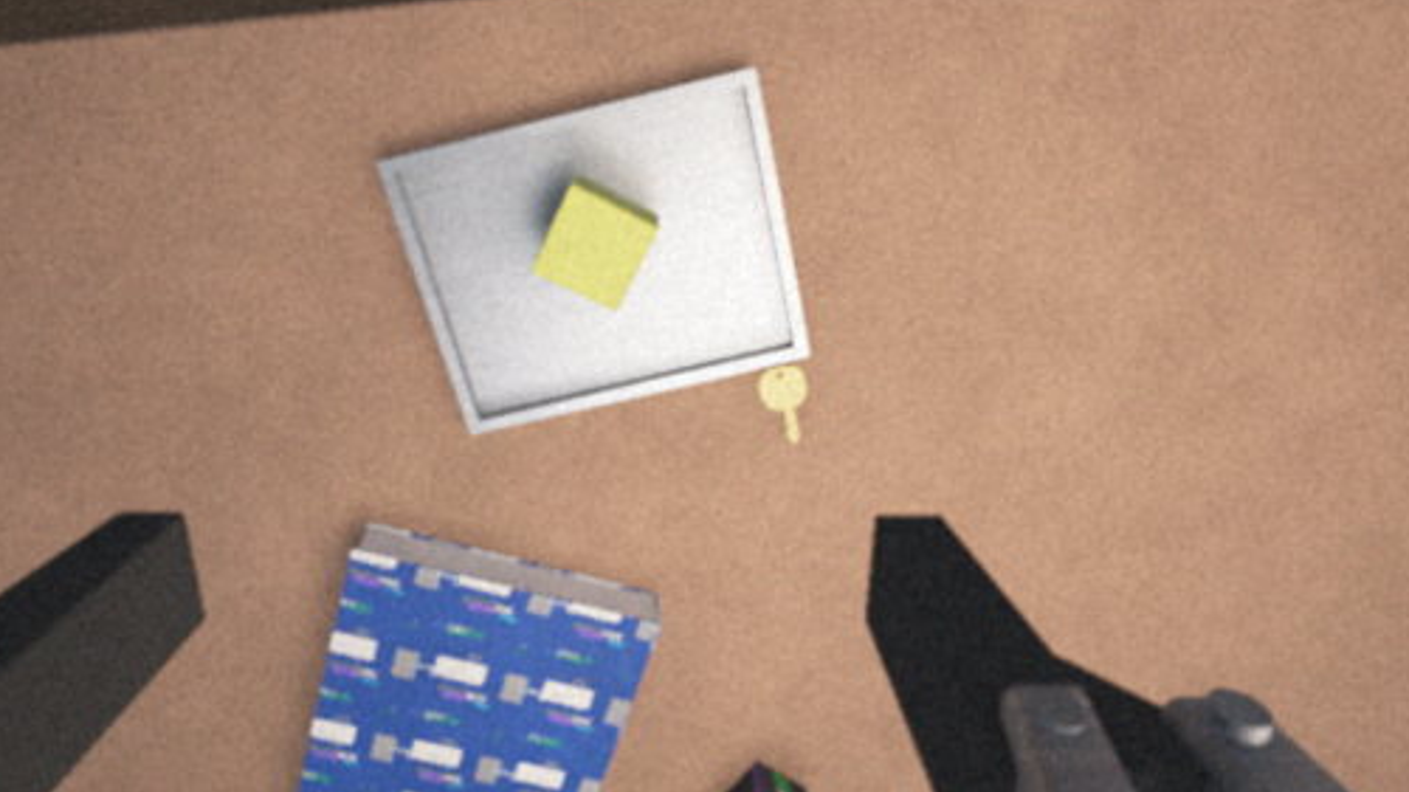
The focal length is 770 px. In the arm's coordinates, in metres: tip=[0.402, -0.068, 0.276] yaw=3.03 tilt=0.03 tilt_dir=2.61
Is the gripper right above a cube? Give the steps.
Cube: pixel (596, 243)
Spot straight below the gripper: (603, 241)
Offset right in the picture: about -0.003 m
Offset up in the picture: about 0.000 m
Picture right, in the arm's axes = (cos(yaw), sin(yaw)) = (cos(3.03), sin(3.03)) = (-0.994, 0.111)
Picture up, in the arm's axes = (-sin(yaw), cos(yaw)) = (-0.111, -0.994)
Move = offset right * picture right + offset up * picture up = -0.003 * (-0.994, 0.111) + 0.000 * (-0.111, -0.994) = (0.003, 0.000) m
New position = tip + move = (0.402, -0.068) + (0.003, 0.000) = (0.405, -0.068) m
Length of the move = sqrt(0.003^2 + 0.000^2) = 0.003 m
Lined up (within 0.02 m)? 0.003 < 0.02, so yes
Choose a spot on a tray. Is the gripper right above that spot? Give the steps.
Tray: pixel (683, 294)
Spot straight below the gripper: (603, 241)
Offset right in the picture: about 0.036 m
Offset up in the picture: about -0.033 m
Picture right, in the arm's axes = (cos(yaw), sin(yaw)) = (cos(3.03), sin(3.03)) = (-0.994, 0.111)
Picture up, in the arm's axes = (-sin(yaw), cos(yaw)) = (-0.111, -0.994)
Move = offset right * picture right + offset up * picture up = 0.036 * (-0.994, 0.111) + (-0.033) * (-0.111, -0.994) = (-0.032, 0.037) m
New position = tip + move = (0.402, -0.068) + (-0.032, 0.037) = (0.370, -0.031) m
Length of the move = sqrt((-0.032)^2 + 0.037^2) = 0.049 m
Lined up (within 0.02 m)? 0.049 >= 0.02, so no
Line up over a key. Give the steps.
Key: pixel (784, 393)
Spot straight below the gripper: (603, 241)
Offset right in the picture: about 0.088 m
Offset up in the picture: about -0.086 m
Picture right, in the arm's axes = (cos(yaw), sin(yaw)) = (cos(3.03), sin(3.03)) = (-0.994, 0.111)
Picture up, in the arm's axes = (-sin(yaw), cos(yaw)) = (-0.111, -0.994)
Move = offset right * picture right + offset up * picture up = 0.088 * (-0.994, 0.111) + (-0.086) * (-0.111, -0.994) = (-0.078, 0.095) m
New position = tip + move = (0.402, -0.068) + (-0.078, 0.095) = (0.324, 0.027) m
Length of the move = sqrt((-0.078)^2 + 0.095^2) = 0.123 m
Lined up already (within 0.02 m)? 0.123 >= 0.02, so no
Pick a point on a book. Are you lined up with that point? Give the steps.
Book: pixel (463, 728)
Spot straight below the gripper: (603, 241)
Offset right in the picture: about -0.084 m
Offset up in the picture: about -0.273 m
Picture right, in the arm's axes = (cos(yaw), sin(yaw)) = (cos(3.03), sin(3.03)) = (-0.994, 0.111)
Picture up, in the arm's axes = (-sin(yaw), cos(yaw)) = (-0.111, -0.994)
Move = offset right * picture right + offset up * picture up = -0.084 * (-0.994, 0.111) + (-0.273) * (-0.111, -0.994) = (0.114, 0.262) m
New position = tip + move = (0.402, -0.068) + (0.114, 0.262) = (0.516, 0.194) m
Length of the move = sqrt(0.114^2 + 0.262^2) = 0.286 m
Lined up (within 0.02 m)? 0.286 >= 0.02, so no
